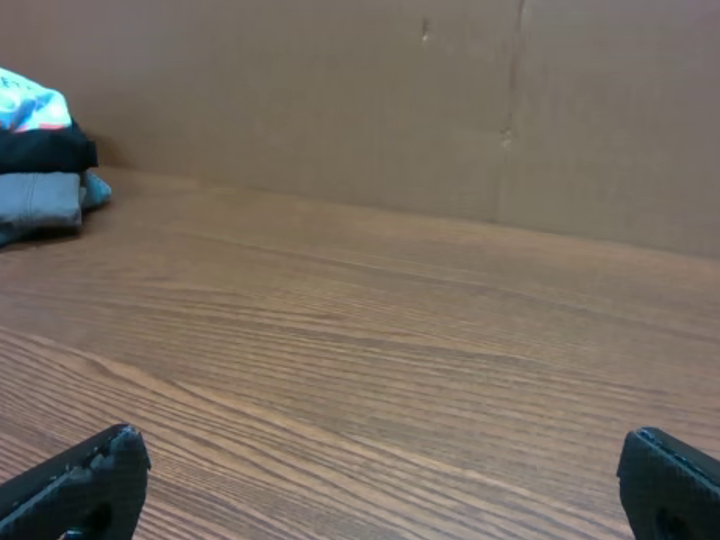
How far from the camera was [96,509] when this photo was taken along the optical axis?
3.24 inches

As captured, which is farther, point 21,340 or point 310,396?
point 21,340

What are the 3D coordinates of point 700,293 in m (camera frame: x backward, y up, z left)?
(-0.475, -0.023, -0.330)

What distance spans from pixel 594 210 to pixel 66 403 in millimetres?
538

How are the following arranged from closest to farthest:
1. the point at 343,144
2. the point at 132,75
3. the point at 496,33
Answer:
the point at 496,33
the point at 343,144
the point at 132,75

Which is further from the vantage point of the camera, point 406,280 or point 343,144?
point 343,144

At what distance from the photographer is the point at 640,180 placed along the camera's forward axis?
531 mm

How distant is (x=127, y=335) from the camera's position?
43.3 centimetres

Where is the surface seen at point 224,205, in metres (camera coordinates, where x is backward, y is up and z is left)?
(-0.680, 0.085, 0.178)

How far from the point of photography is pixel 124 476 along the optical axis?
0.091 meters

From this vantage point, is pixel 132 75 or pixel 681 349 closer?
pixel 681 349

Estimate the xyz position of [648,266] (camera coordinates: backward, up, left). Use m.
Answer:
(-0.523, 0.003, -0.306)

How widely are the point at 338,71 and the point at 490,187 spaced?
22.8 centimetres

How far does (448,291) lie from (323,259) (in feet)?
0.467

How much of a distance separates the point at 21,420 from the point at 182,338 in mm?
121

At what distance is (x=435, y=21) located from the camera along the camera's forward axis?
539 millimetres

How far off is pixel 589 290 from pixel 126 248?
0.493 m

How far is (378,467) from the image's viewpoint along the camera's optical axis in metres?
0.310

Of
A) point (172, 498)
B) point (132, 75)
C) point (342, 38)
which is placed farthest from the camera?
point (132, 75)

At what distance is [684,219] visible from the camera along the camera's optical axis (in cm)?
53.0

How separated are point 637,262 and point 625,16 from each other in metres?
0.246

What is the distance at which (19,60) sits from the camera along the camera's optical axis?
0.802 meters

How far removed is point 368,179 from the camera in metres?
0.658
